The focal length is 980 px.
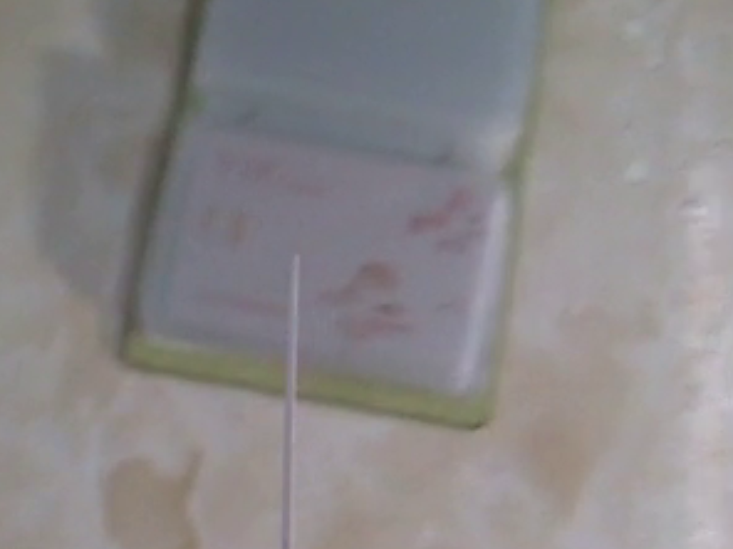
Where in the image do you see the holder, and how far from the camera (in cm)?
[342,137], 29.1 cm

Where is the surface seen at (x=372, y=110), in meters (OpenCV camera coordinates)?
(0.001, -0.047, 0.295)

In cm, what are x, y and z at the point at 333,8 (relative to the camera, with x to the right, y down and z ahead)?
(-1.1, -7.9, 30.6)

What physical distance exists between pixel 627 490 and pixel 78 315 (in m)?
0.165

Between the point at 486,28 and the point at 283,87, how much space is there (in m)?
0.065

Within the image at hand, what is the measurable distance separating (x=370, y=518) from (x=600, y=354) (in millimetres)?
82

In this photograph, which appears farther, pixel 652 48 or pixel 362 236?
pixel 652 48

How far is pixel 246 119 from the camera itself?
289mm

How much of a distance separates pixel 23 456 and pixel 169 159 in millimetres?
96

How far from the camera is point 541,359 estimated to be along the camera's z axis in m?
0.287

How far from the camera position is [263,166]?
28.3 cm

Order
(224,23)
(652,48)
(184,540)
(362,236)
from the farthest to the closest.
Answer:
1. (652,48)
2. (224,23)
3. (362,236)
4. (184,540)

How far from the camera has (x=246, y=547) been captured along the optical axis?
261 mm

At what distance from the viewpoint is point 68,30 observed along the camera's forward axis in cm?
30.4

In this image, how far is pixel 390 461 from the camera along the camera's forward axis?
273mm

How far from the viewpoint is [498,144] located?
0.300m

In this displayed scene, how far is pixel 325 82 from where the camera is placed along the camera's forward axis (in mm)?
297
